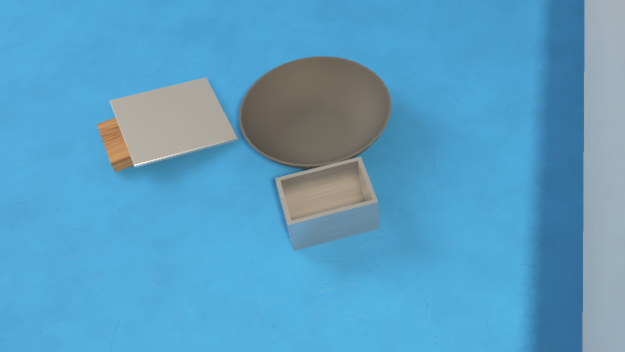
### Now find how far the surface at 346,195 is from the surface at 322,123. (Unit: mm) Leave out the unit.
117

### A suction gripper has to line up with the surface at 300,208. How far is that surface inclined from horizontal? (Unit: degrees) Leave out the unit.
0

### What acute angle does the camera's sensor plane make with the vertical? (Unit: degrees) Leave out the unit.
50

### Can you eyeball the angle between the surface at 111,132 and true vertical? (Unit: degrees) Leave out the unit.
90

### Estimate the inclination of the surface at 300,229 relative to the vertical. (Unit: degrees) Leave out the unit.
0

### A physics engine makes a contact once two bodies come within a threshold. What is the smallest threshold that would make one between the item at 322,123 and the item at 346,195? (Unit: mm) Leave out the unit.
5

